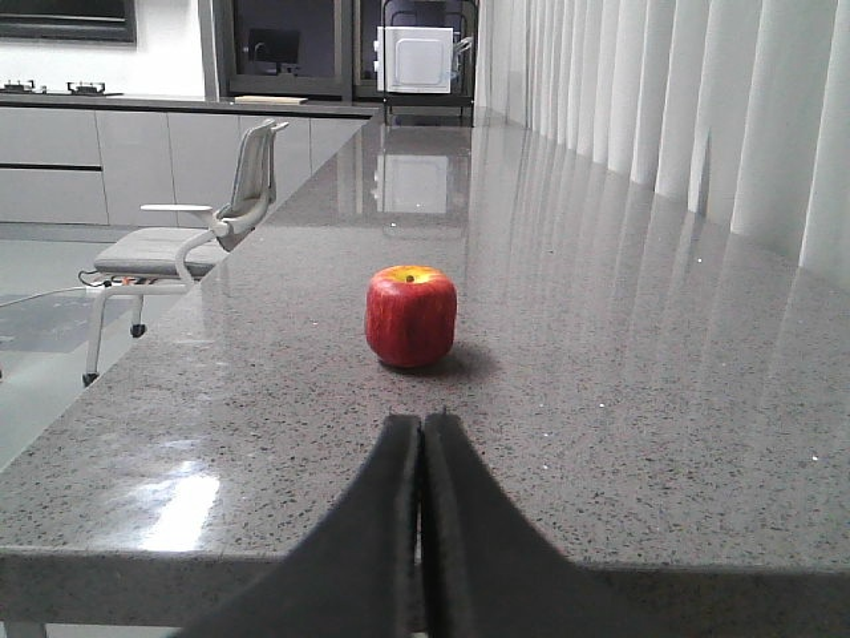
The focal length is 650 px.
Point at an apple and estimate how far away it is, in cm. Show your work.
Pixel: (412, 299)
Edge pixels: (411, 266), (411, 367)
Size in pixels = 367 − 266 = 101 px
Actual size ≈ 7.5 cm
Depth = focal length × actual size / size in pixels = 650 × 7.5 / 101 = 48.3 cm
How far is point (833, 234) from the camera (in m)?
0.745
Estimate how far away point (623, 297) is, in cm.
63.4
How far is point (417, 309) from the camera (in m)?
0.446
